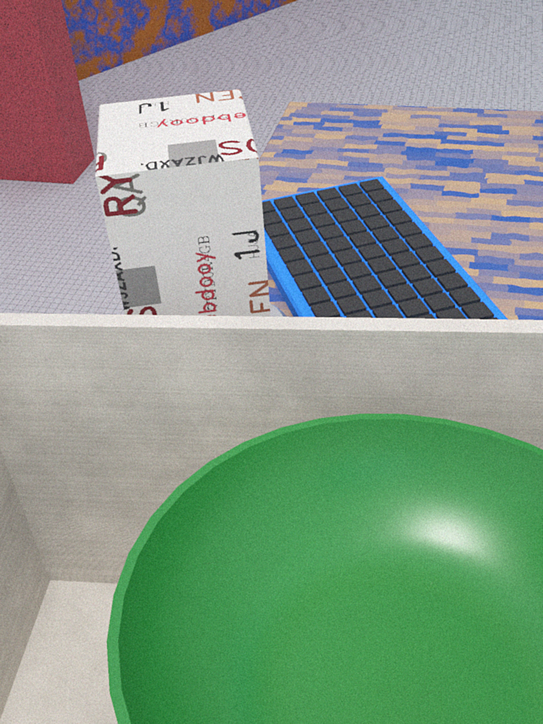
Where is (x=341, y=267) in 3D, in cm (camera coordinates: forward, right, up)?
(62.6, 5.2, 7.0)

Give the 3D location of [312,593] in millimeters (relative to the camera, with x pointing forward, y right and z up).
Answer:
(278, 14, -76)

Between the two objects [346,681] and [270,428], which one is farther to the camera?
[270,428]

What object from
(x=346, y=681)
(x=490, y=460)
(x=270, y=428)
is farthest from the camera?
(x=270, y=428)

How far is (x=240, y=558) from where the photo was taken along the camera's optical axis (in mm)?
276

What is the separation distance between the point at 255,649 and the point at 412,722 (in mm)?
51

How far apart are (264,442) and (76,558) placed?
0.600ft

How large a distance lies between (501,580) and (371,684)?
59 millimetres

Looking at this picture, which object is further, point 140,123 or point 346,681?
point 140,123

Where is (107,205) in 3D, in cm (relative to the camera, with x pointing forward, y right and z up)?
(34.5, -6.7, 6.4)

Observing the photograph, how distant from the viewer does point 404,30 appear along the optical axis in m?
3.32

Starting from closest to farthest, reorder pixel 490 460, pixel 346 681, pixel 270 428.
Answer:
pixel 346 681 < pixel 490 460 < pixel 270 428

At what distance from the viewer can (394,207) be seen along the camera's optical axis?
682 mm

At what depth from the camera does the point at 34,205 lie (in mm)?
2411

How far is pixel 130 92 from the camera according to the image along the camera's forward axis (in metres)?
3.00

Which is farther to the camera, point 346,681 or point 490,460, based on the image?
point 490,460

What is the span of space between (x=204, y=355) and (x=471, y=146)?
21.51 inches

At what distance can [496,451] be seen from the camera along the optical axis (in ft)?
0.96

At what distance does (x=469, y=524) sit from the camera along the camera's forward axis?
29.2 centimetres

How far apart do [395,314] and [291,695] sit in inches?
14.09

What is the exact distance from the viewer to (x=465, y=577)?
0.28 metres

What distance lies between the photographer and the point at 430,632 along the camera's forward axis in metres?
0.27

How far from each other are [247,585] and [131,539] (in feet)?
0.49
